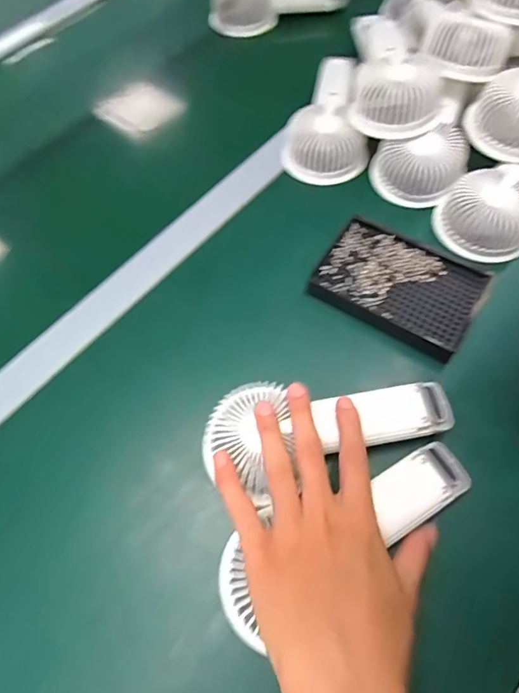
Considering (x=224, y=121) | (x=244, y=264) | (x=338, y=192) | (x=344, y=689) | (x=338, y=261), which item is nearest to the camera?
(x=344, y=689)

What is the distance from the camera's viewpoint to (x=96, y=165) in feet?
2.79

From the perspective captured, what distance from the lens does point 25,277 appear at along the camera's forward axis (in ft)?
3.16

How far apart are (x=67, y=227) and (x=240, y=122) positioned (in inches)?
17.88

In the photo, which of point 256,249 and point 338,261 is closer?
point 338,261

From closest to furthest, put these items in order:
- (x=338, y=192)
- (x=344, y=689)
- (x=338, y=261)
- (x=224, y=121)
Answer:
(x=344, y=689) < (x=338, y=261) < (x=338, y=192) < (x=224, y=121)

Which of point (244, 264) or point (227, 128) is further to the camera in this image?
point (227, 128)

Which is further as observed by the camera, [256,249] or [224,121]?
[224,121]

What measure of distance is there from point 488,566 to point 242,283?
355mm

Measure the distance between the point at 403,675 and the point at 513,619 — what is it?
0.418 ft

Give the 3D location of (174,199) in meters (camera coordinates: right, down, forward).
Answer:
(-0.176, -0.305, 0.897)

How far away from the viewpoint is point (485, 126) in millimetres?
406

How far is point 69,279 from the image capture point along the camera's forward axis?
0.99 meters

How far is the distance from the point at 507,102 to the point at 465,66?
5.6 centimetres

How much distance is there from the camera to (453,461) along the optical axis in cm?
32.0

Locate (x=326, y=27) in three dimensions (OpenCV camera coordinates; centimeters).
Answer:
(9.4, -44.6, 60.0)

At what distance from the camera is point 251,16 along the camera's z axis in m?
0.58

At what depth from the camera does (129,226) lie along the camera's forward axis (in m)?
0.94

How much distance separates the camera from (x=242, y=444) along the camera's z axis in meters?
0.31

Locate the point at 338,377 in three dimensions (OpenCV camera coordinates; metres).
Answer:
(0.100, 0.038, 0.553)

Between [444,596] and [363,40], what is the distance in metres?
0.56

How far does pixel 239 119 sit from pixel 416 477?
0.61 m

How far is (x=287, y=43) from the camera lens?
0.60 meters
